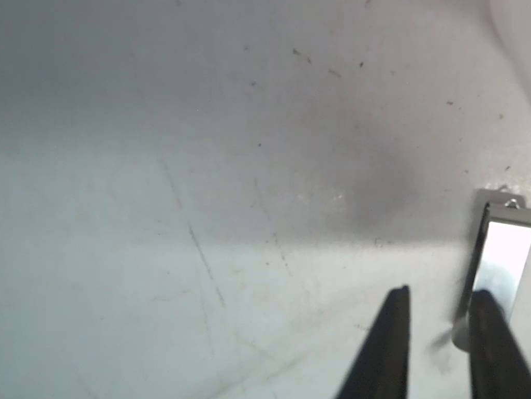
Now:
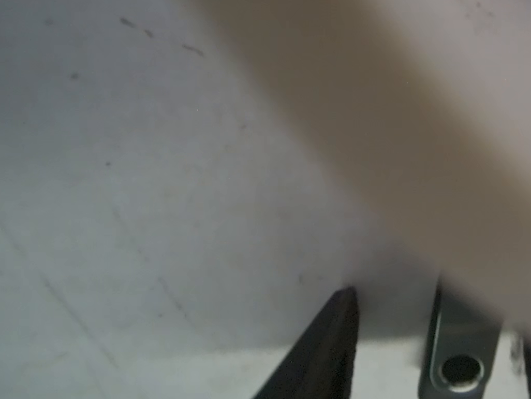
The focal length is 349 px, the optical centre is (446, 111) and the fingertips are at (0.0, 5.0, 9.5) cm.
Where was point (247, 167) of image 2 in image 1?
[354, 154]
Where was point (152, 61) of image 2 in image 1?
[306, 78]
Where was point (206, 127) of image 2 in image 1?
[331, 124]
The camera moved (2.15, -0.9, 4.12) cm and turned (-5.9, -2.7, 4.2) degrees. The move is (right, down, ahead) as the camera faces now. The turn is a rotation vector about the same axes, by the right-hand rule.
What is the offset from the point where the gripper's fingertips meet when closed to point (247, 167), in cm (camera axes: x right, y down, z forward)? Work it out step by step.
Same point in image 1: (354, 154)
Lens distortion: small
With the camera's turn undone = (354, 154) rotated by (5.9, 2.7, -4.2) degrees = (374, 123)
Parallax in x = 374 - 247 = 127 px
Pixels from centre = 374 - 446 = -72 px
Depth = (focal length * move right - pixels from centre * move ahead) / parallax = (349 * 2.15 - (-72) * 4.12) / 127 = (750.35 - (-296.64)) / 127 = 1046.99 / 127 = 8.2 cm
Right of the camera = (x - centre x) * depth / focal length = (247 - 446) * 8.2 / 349 = -4.7 cm
Down from the camera = (y - centre y) * depth / focal length = (167 - 111) * 8.2 / 349 = 1.3 cm
From the fingertips = (right, down, depth) - fingertips = (-4.7, 1.3, 8.2) - (0.0, 5.0, 9.5) = (-4.7, -3.7, -1.3) cm
If I closed now, would that point be between the fingertips? no
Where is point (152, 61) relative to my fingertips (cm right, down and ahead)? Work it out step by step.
Same point in image 1: (306, 78)
Lens distortion: small
With the camera's turn undone = (306, 78) rotated by (5.9, 2.7, -4.2) degrees = (320, 52)
Parallax in x = 320 - 152 = 168 px
Pixels from centre = 320 - 446 = -126 px
Depth = (focal length * move right - pixels from centre * move ahead) / parallax = (349 * 2.15 - (-126) * 4.12) / 168 = (750.35 - (-519.12)) / 168 = 1269.47 / 168 = 7.6 cm
Right of the camera = (x - centre x) * depth / focal length = (152 - 446) * 7.6 / 349 = -6.4 cm
Down from the camera = (y - centre y) * depth / focal length = (61 - 111) * 7.6 / 349 = -1.1 cm
From the fingertips = (right, down, depth) - fingertips = (-6.4, -1.1, 7.6) - (0.0, 5.0, 9.5) = (-6.4, -6.1, -1.9) cm
If I closed now, would that point be between the fingertips? no
